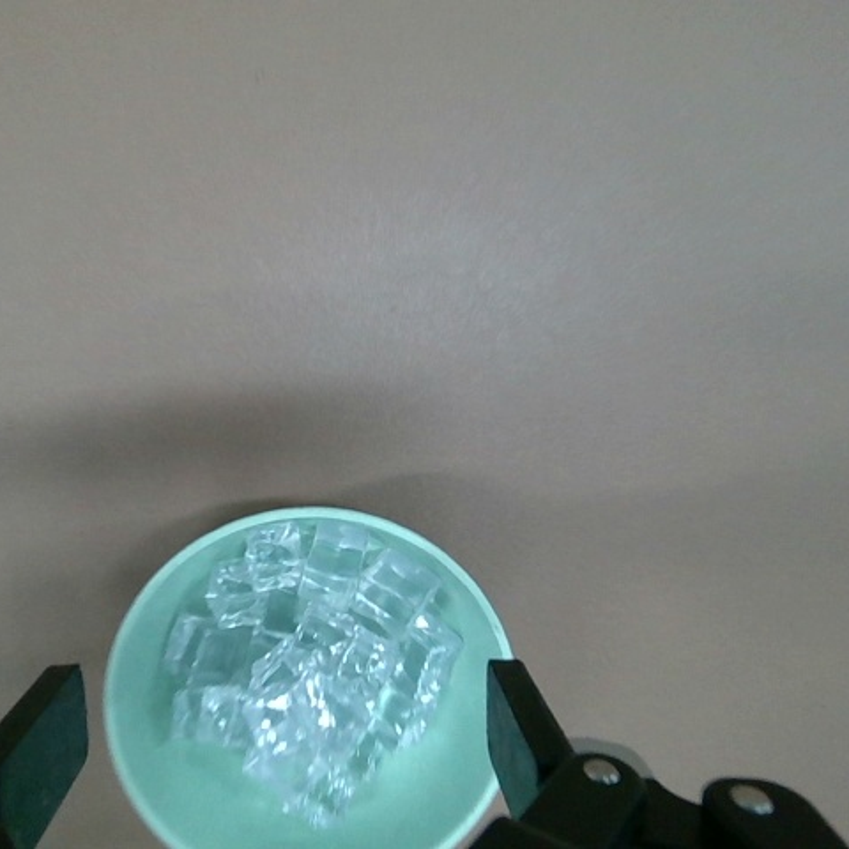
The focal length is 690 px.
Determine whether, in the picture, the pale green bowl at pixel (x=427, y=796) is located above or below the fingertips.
Below.
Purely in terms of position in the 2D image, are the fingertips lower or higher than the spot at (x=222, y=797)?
Higher.
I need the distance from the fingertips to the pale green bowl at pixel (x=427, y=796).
11.1 cm.
